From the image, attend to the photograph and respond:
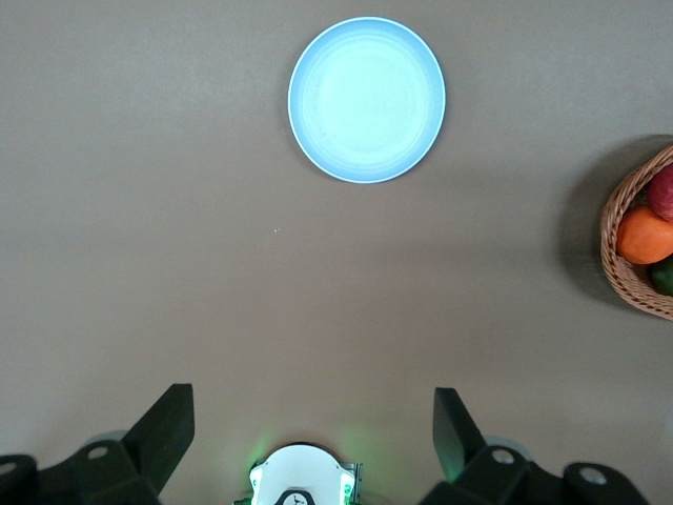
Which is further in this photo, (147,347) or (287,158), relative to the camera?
(147,347)

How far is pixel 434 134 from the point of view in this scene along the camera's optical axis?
524 millimetres

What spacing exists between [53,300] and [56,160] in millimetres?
225

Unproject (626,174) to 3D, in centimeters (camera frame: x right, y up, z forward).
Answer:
(39.4, 11.4, 55.5)

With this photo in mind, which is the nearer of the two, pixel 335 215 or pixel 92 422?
pixel 335 215

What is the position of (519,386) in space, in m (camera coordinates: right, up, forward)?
(0.297, -0.214, 0.669)

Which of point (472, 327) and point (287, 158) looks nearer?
point (287, 158)

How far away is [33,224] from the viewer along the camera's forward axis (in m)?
0.603

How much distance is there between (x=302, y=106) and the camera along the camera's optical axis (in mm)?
529

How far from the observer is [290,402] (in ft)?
2.274

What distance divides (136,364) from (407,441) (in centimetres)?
48.3

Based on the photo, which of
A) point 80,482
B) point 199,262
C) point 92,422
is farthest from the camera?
point 92,422

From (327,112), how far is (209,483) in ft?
2.272

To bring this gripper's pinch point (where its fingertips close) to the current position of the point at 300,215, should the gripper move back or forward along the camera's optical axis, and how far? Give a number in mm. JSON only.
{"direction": "forward", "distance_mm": 423}

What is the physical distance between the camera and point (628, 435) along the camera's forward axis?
2.268 feet

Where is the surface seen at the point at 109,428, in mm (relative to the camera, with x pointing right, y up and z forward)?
(-412, -307, 723)

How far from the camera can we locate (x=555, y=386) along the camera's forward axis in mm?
667

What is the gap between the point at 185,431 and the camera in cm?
14.3

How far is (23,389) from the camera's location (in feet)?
2.297

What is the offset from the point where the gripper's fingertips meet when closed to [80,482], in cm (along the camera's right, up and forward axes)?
(-5.0, 1.0, -7.0)

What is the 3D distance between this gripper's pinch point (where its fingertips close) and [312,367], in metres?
0.520

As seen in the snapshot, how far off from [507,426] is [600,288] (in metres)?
0.278

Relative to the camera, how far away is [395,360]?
660mm

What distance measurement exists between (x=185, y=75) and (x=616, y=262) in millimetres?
620

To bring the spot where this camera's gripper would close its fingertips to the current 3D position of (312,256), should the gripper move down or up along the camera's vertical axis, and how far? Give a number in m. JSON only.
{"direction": "up", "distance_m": 0.064}

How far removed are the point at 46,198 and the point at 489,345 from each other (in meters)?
0.706

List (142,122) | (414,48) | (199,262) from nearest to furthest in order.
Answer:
(414,48) < (142,122) < (199,262)
